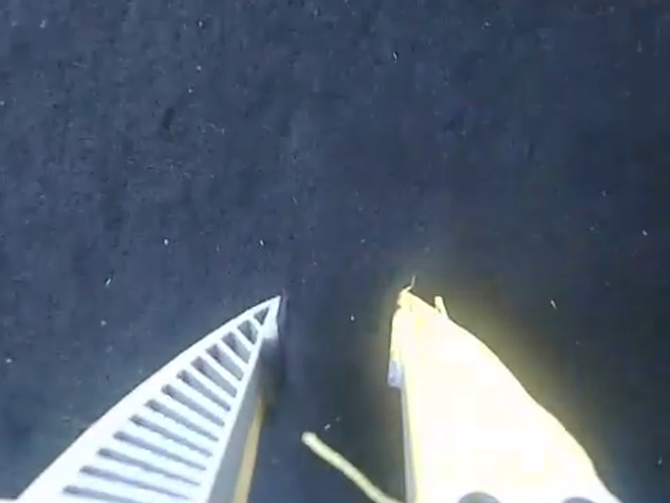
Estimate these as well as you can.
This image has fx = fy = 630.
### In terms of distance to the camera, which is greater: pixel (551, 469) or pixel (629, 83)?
pixel (629, 83)

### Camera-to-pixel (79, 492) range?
around 8.2 cm

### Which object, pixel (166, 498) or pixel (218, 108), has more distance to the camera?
pixel (218, 108)

